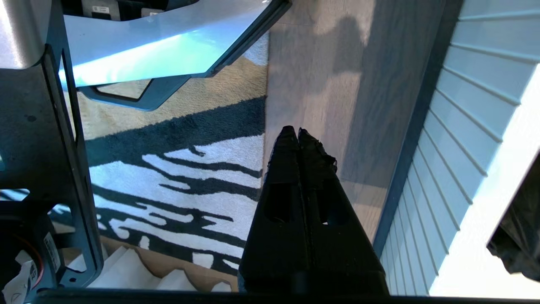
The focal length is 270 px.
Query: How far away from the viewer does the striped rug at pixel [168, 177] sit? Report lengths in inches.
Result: about 30.2 inches
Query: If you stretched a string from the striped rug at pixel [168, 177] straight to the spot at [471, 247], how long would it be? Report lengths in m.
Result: about 0.726 metres
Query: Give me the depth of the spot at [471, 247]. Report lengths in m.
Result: about 0.176 metres
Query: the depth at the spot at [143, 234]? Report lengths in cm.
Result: about 90.4 centimetres
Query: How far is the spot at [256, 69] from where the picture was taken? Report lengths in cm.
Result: about 58.2 centimetres
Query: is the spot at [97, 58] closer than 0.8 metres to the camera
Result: yes
